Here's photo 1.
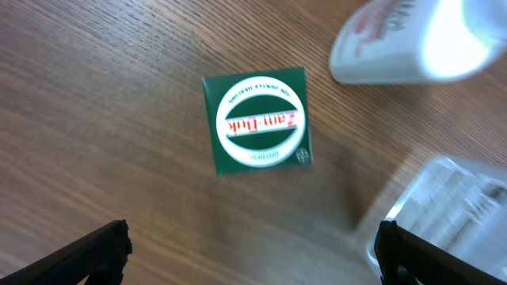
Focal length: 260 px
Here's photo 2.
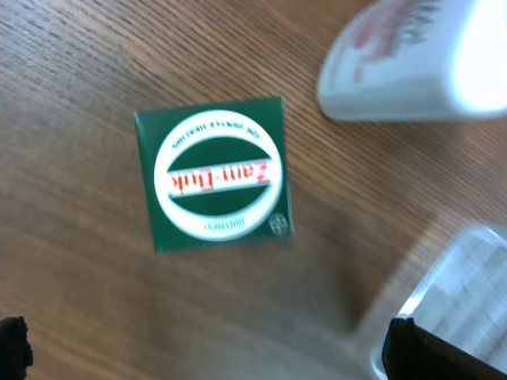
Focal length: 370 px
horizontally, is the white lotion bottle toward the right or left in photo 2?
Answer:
Right
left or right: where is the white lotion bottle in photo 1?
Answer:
Right
